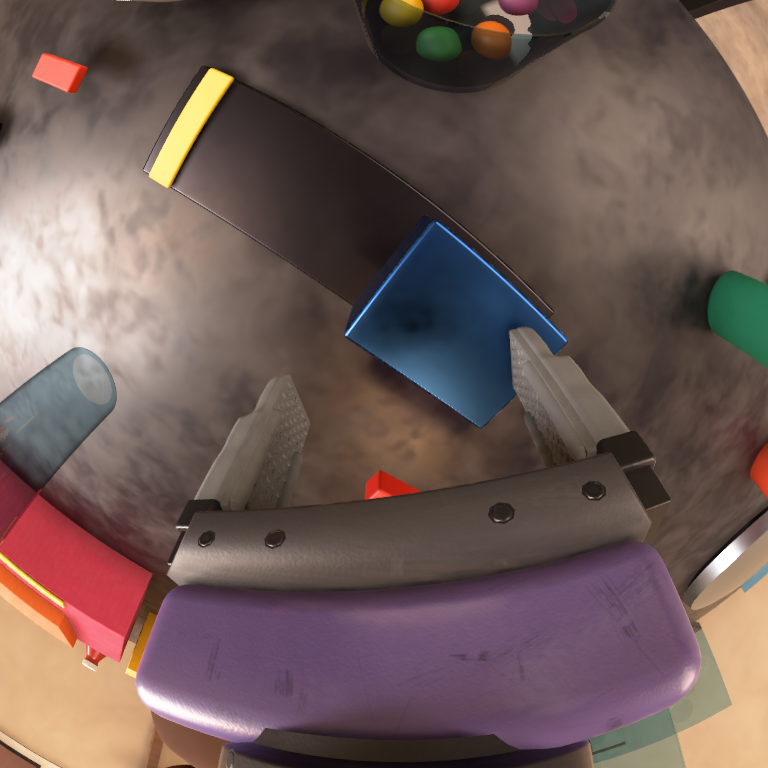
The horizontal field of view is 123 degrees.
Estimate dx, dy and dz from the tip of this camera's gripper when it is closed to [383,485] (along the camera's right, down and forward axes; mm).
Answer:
(-8, 59, 40)

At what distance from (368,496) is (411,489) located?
0.028 metres

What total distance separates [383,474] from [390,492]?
0.013 metres

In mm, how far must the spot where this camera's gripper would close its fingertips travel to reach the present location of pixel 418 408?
105

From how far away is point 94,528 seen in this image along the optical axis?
1.207 ft

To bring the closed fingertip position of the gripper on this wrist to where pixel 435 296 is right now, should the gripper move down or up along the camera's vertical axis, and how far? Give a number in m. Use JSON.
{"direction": "up", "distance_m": 0.032}

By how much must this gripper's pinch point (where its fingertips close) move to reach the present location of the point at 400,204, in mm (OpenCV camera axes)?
(1, -99, 31)

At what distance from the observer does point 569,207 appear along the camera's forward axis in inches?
7.19

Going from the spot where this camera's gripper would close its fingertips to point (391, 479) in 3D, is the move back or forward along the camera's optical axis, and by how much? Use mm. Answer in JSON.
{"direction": "forward", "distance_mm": 49}

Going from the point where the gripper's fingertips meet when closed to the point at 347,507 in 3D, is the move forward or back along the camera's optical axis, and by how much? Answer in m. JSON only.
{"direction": "back", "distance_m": 0.086}

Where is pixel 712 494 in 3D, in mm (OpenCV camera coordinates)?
(450, 151, 325)

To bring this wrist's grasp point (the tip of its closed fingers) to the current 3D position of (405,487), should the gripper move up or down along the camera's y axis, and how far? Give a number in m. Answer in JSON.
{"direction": "down", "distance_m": 0.063}

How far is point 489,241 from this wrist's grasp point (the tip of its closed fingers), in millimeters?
109

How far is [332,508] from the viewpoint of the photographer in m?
0.068

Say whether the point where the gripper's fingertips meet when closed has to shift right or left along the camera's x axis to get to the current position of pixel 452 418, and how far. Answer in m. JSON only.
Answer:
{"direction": "right", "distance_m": 0.042}

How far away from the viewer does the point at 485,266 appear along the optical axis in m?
0.128

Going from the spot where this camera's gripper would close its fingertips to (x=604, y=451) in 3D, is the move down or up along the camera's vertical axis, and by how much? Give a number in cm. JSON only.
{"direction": "down", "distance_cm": 1.8}

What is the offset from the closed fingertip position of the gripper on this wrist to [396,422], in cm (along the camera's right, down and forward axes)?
(0.1, 3.0, 10.8)

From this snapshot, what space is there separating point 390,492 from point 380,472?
0.014 meters

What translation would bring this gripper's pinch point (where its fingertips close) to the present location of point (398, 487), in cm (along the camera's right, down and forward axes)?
(0.0, 6.2, 4.7)
